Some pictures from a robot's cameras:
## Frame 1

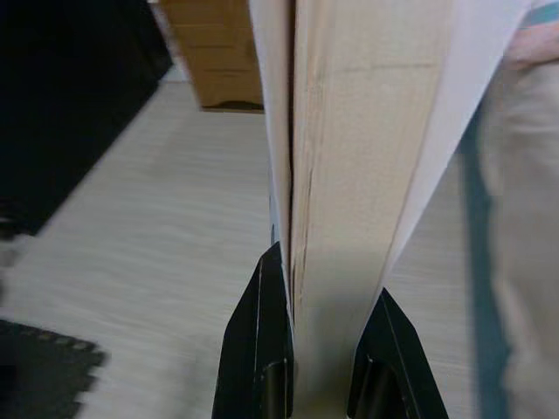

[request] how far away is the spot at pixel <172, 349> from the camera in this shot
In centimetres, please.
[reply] 85 centimetres.
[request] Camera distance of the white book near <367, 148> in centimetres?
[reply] 5 centimetres.
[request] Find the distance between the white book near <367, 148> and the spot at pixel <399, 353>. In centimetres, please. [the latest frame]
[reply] 4 centimetres.
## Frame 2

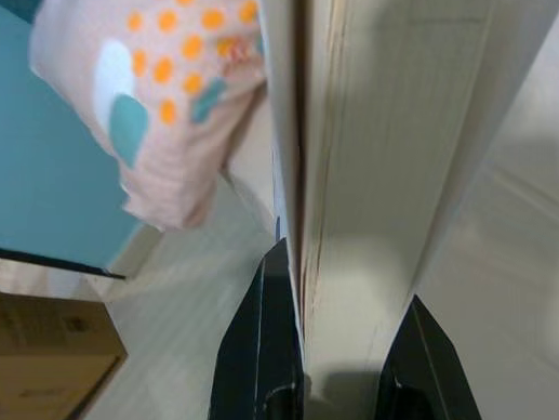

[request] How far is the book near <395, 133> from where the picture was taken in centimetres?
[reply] 5 centimetres.
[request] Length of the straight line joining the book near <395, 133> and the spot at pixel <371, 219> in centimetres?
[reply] 1 centimetre.
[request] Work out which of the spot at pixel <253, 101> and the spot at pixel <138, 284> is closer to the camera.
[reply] The spot at pixel <253, 101>.
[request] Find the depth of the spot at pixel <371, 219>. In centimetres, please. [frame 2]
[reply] 6 centimetres.
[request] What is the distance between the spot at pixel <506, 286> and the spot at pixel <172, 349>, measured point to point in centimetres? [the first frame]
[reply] 71 centimetres.
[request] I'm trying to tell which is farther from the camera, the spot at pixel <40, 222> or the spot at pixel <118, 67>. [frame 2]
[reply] The spot at pixel <40, 222>.
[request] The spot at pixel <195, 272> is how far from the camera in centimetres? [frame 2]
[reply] 95 centimetres.
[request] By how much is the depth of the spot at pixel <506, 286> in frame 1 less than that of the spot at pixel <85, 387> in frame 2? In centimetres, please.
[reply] 37 centimetres.
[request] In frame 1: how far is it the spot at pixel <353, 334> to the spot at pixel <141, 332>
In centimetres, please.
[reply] 94 centimetres.
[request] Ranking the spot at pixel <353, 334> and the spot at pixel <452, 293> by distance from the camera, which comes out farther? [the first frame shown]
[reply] The spot at pixel <452, 293>.
